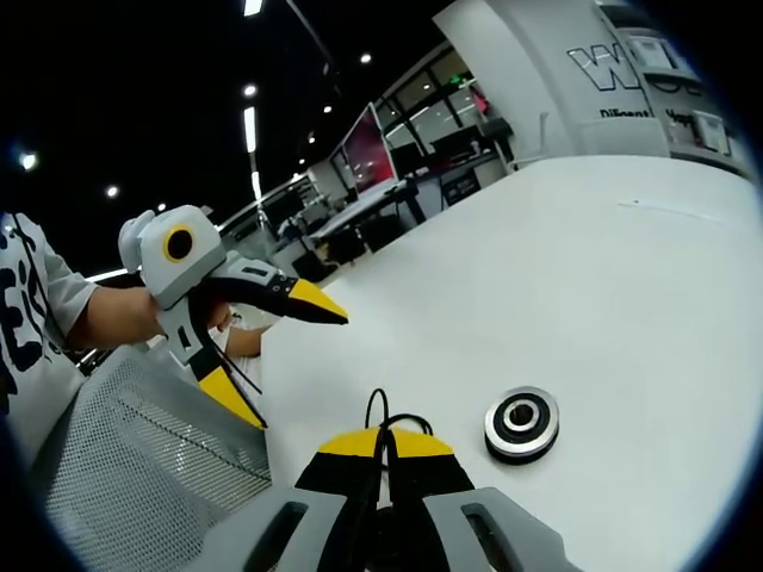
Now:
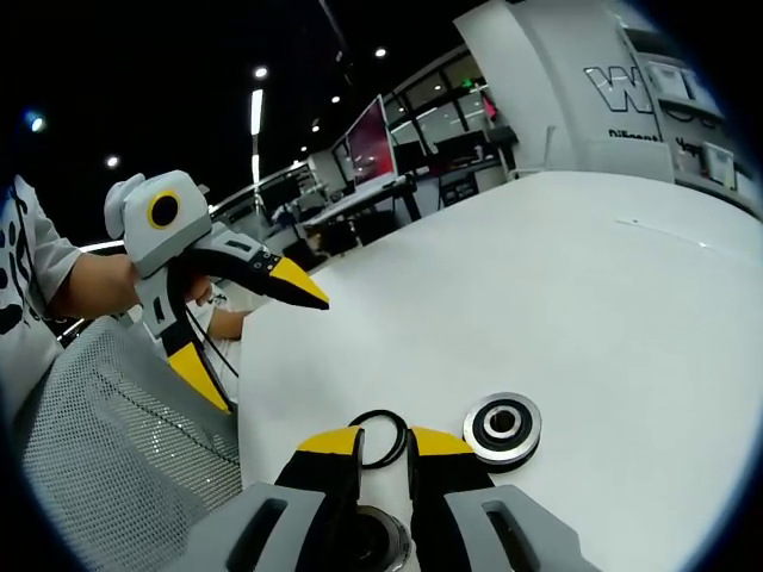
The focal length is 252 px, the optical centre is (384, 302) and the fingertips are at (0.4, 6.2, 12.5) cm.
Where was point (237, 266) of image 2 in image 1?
[256, 291]
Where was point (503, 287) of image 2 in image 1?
[512, 283]
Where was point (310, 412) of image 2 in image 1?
[334, 418]
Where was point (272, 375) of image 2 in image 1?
[296, 388]
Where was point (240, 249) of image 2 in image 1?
[256, 275]
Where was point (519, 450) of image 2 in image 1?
[538, 441]
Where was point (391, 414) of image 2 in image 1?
[414, 416]
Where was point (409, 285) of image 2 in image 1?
[420, 289]
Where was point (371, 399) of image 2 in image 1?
[395, 404]
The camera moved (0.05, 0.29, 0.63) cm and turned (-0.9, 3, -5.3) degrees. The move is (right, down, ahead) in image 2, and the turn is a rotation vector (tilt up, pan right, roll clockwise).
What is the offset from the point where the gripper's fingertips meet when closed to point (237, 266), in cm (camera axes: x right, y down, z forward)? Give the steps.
In image 1: (256, 291)
Lens distortion: too large to triangulate
Depth by eye ~ 16.6 cm
Right of the camera ~ -11.1 cm
Down from the camera ~ -2.7 cm
Offset = (right, down, depth) - fingertips = (-11.1, -2.7, 16.6) - (0.4, 6.2, 12.5) = (-11.5, -8.9, 4.1) cm
Between the fingers? no
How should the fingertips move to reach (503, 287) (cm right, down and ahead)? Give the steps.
In image 1: (512, 283)
Lens distortion: small
Corrected for the turn = (512, 283) rotated by (0.9, -3, 5.3) degrees = (497, 291)
Disparity in x = 497 - 503 = -6 px, too small to triangulate
Depth by eye ~ 23.6 cm
Right of the camera ~ 12.1 cm
Down from the camera ~ -1.5 cm
Offset = (right, down, depth) - fingertips = (12.1, -1.5, 23.6) - (0.4, 6.2, 12.5) = (11.7, -7.7, 11.1) cm
Between the fingers? no
